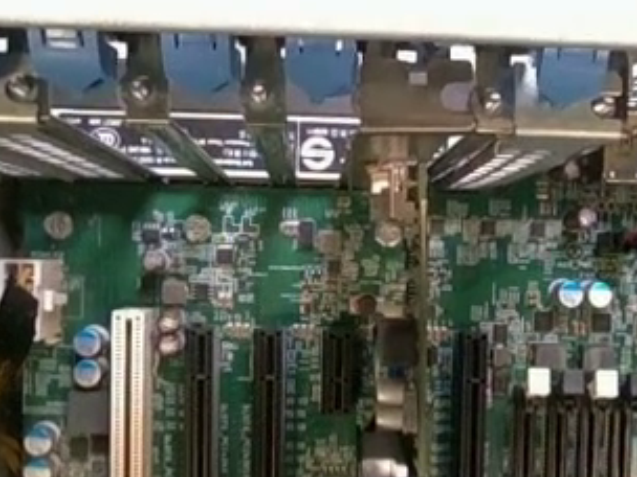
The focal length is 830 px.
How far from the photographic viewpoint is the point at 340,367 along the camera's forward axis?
25.0cm

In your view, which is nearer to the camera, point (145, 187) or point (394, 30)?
point (394, 30)

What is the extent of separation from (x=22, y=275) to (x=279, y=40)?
0.126m

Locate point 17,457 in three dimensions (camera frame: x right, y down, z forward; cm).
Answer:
(-9.2, 6.7, 25.3)

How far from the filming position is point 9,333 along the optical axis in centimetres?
19.6

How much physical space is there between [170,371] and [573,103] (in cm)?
15.4

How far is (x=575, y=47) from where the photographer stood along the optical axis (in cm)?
10.8

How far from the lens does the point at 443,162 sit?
193 mm

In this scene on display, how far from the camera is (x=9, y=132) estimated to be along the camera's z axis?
15.6 cm

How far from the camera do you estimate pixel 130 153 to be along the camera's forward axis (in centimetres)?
19.5

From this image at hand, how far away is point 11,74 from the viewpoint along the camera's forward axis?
0.145 m

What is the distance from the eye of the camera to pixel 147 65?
0.145 meters

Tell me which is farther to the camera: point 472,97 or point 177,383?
point 177,383

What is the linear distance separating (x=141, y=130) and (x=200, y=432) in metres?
0.120

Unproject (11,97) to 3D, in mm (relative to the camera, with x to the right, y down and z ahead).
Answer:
(-52, -24, 145)

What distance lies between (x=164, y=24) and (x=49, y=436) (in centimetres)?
17.8

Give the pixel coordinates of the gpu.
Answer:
(399,306)

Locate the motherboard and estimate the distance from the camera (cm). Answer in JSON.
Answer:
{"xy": [223, 252], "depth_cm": 25.6}

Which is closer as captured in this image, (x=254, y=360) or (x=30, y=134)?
(x=30, y=134)
